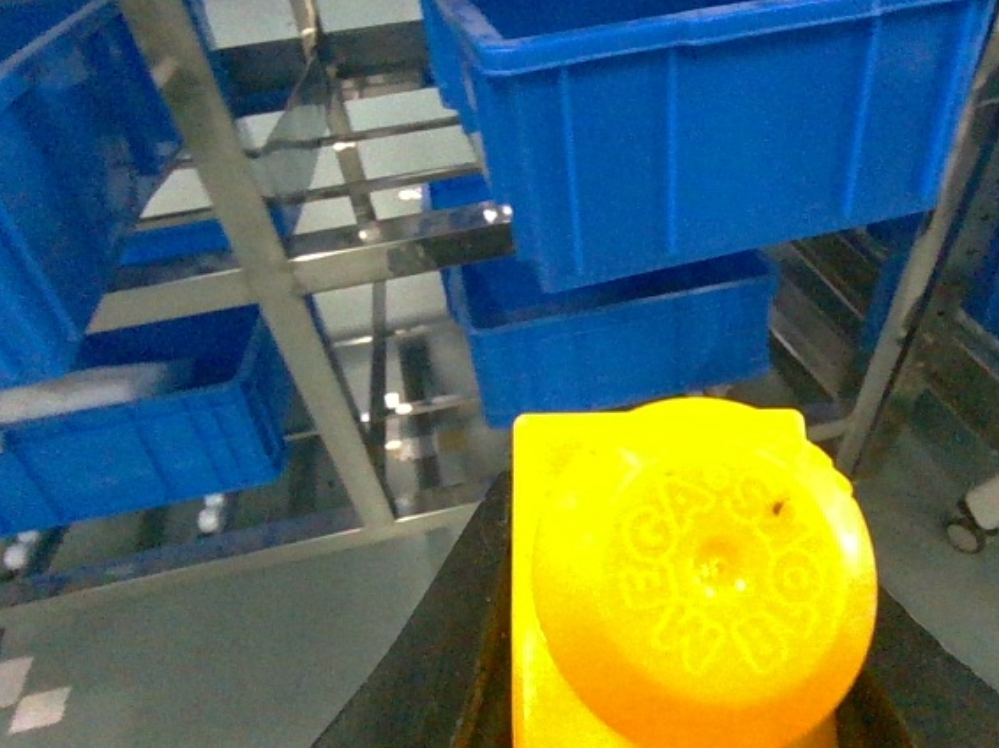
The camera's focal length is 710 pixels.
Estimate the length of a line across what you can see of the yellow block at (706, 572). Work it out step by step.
True size ~ 3.6 cm
Edge pixels: (512, 572), (876, 572)
Size in pixels = 876 - 512 = 364 px
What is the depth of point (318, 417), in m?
0.74
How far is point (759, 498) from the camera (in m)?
0.06
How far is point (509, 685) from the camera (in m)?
0.08
